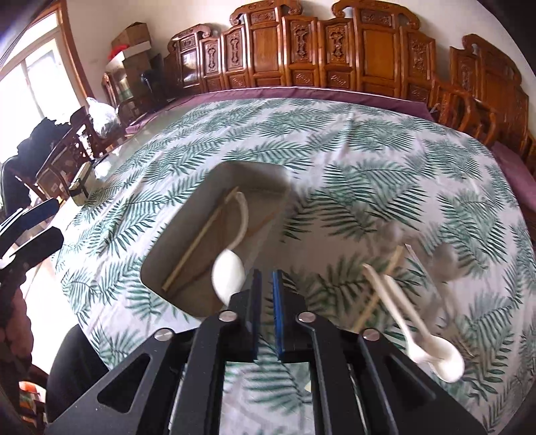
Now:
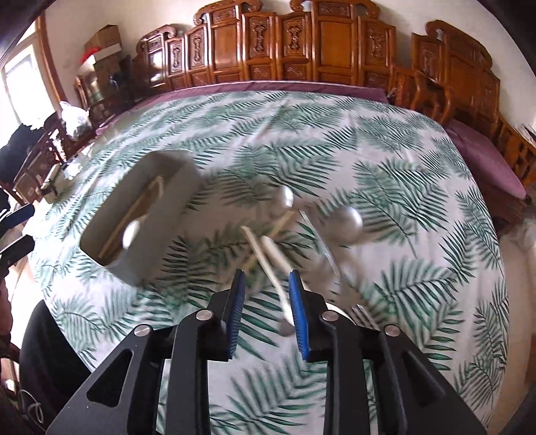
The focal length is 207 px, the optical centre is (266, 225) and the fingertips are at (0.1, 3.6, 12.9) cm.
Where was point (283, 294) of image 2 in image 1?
[409, 334]
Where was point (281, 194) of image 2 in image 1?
[393, 227]
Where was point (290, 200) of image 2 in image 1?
[399, 234]
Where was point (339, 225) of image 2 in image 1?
[442, 262]
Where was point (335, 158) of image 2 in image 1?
[421, 187]
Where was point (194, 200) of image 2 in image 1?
[292, 227]
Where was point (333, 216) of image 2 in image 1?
[435, 253]
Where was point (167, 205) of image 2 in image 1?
[273, 235]
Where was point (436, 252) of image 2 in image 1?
[500, 283]
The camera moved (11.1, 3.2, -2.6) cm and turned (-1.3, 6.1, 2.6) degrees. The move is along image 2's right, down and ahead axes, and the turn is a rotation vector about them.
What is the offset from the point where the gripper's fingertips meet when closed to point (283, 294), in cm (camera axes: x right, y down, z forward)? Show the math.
Same point in image 1: (409, 334)
Lens distortion: too large to triangulate
Depth ≈ 20.0 cm
Right of the camera ≈ 1.7 cm
Down from the camera ≈ 6.9 cm
From the fingertips = (right, down, depth) - fingertips = (1.7, 6.9, 20.0) - (0.1, 3.6, 12.9) = (1.6, 3.3, 7.1) cm
If I closed now, would that point be between the fingertips? no
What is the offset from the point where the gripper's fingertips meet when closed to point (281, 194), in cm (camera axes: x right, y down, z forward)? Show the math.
Same point in image 1: (393, 227)
Lens distortion: too large to triangulate
Depth ≈ 26.0 cm
Right of the camera = (x - centre x) · depth / focal length = (281 - 266) · 26.0 / 207 = 1.9 cm
Down from the camera = (y - centre y) · depth / focal length = (194 - 225) · 26.0 / 207 = -3.9 cm
From the fingertips = (right, down, depth) - fingertips = (1.9, -3.9, 26.0) - (0.1, 3.6, 12.9) = (1.8, -7.5, 13.1) cm
If I closed now, would that point be between the fingertips? no
